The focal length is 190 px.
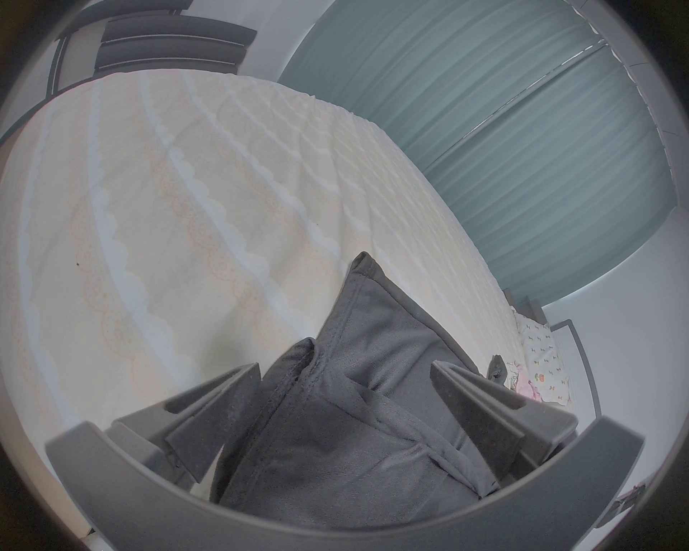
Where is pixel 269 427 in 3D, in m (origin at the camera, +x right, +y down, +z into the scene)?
(-0.042, 0.087, 0.083)

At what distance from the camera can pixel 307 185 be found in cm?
20.9

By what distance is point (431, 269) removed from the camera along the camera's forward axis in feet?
1.088

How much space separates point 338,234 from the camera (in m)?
0.200

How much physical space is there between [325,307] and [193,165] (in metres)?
0.178

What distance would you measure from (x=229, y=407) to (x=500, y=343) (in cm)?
74.8

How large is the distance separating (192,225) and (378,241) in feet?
0.688

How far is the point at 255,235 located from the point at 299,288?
55 millimetres

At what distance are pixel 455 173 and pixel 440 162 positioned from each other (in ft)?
0.429

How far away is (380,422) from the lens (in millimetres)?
122

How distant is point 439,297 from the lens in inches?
11.81

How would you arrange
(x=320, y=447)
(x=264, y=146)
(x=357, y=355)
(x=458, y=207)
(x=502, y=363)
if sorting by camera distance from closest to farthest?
(x=320, y=447), (x=357, y=355), (x=264, y=146), (x=502, y=363), (x=458, y=207)

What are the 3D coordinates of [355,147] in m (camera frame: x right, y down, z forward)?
(0.029, -0.322, 0.413)

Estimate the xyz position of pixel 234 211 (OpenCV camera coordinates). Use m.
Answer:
(-0.090, -0.053, 0.136)

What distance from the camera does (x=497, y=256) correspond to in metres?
1.281

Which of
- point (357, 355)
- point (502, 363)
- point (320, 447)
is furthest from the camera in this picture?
point (502, 363)

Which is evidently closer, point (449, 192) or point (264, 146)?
point (264, 146)

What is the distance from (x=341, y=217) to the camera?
0.713 ft

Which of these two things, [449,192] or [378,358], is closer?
[378,358]

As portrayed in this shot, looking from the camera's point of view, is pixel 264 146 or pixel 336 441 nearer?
pixel 336 441

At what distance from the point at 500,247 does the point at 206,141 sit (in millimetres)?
1794

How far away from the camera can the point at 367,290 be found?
0.587 ft

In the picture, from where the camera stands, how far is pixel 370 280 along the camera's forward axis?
184 mm
